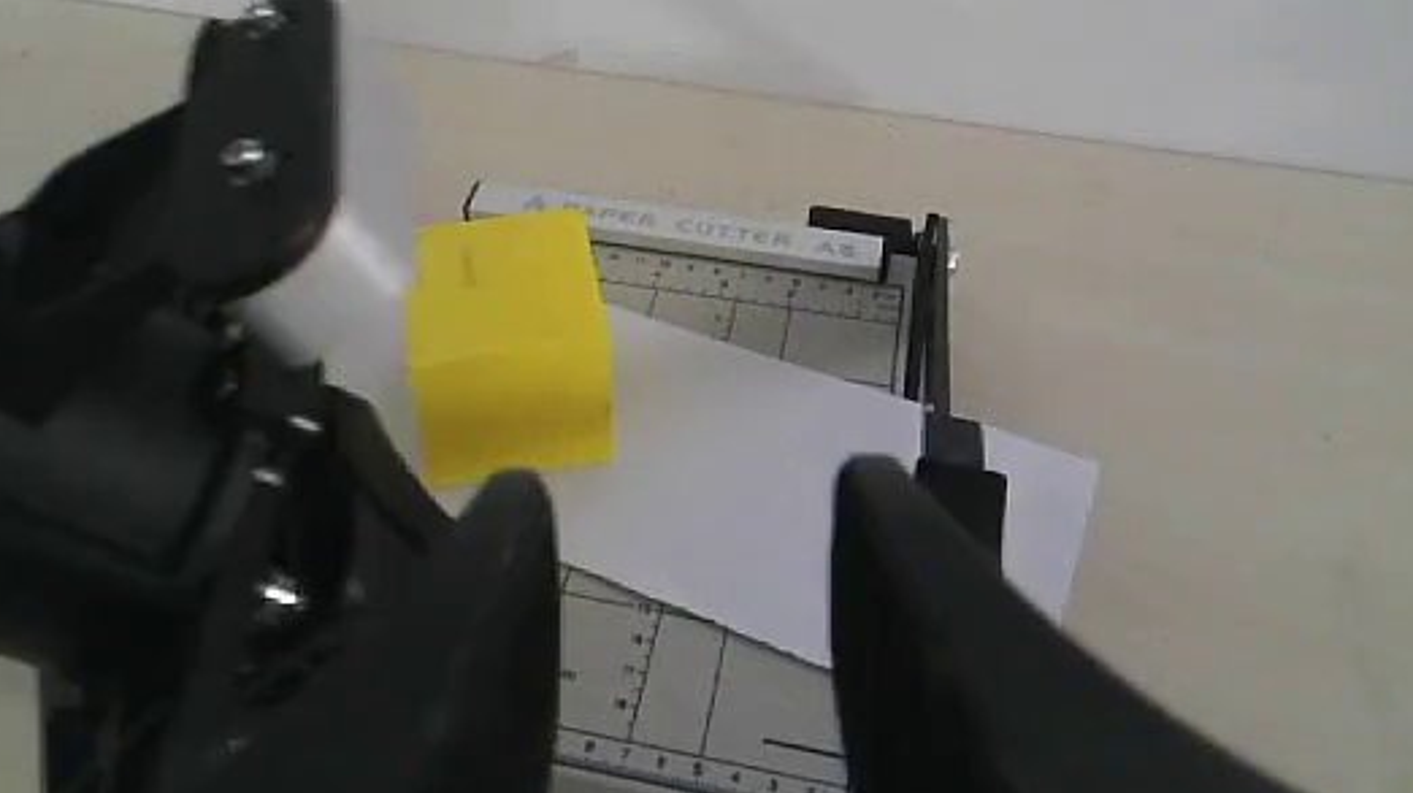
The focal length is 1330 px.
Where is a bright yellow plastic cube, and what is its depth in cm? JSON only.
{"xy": [510, 358], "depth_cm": 39.7}
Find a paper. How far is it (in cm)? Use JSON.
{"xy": [707, 515], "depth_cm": 42.1}
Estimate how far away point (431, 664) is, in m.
0.084
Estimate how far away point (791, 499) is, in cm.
42.5
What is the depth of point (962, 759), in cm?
7.6
